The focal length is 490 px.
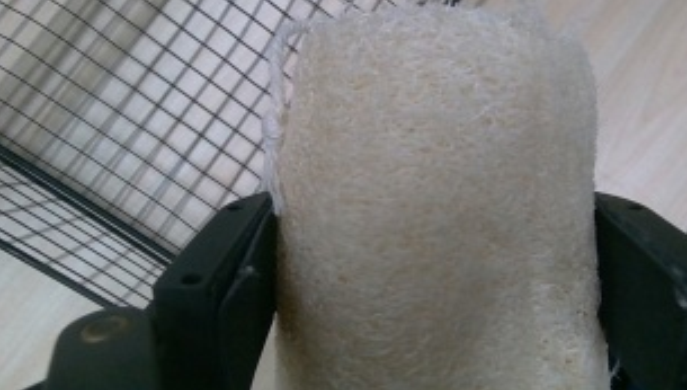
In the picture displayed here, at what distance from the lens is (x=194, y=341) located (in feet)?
0.221

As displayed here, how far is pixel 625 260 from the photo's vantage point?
7.7 cm

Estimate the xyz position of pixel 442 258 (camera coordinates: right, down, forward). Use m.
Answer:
(0.016, 0.010, 0.077)

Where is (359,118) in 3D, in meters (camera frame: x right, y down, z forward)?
(0.003, -0.012, 0.080)

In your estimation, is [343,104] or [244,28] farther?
[244,28]

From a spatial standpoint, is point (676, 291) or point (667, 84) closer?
point (676, 291)

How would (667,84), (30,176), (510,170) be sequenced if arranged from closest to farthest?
(510,170) < (30,176) < (667,84)

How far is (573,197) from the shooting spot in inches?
3.17

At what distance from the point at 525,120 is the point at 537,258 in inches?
0.89

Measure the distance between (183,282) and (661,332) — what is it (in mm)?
68

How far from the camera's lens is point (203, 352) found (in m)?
0.068

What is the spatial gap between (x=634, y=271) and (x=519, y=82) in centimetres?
3.5

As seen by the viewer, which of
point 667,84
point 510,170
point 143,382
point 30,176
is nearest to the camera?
point 143,382

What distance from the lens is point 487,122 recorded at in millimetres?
76

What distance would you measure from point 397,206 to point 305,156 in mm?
19

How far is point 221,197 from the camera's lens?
255mm

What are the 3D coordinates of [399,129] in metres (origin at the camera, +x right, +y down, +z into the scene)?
(0.009, -0.010, 0.077)

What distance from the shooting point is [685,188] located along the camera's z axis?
290mm

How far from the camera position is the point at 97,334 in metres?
0.065

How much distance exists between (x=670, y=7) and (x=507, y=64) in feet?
0.930

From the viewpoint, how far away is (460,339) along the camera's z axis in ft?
0.253

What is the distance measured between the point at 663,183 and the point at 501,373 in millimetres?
276
